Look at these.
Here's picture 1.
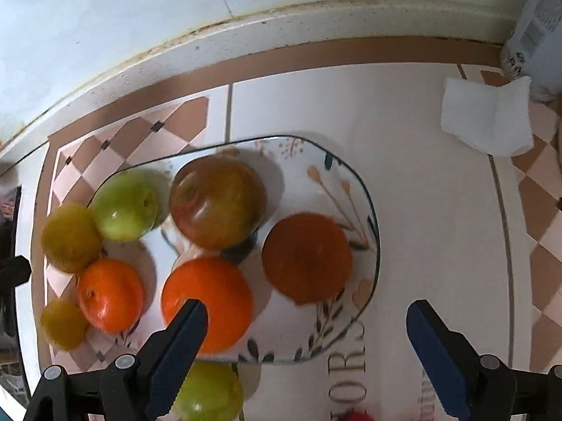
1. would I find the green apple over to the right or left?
left
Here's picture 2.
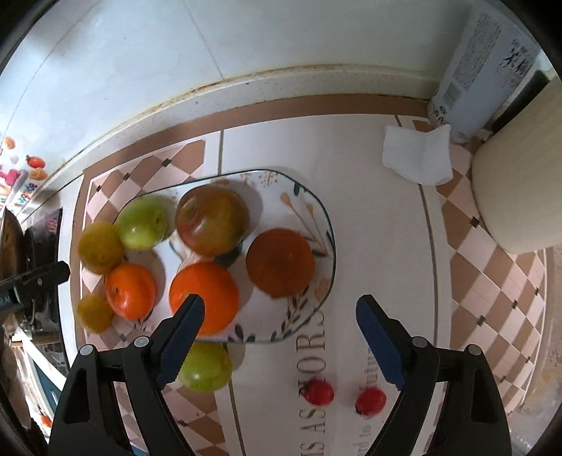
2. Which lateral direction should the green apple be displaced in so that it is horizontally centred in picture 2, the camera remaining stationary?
right
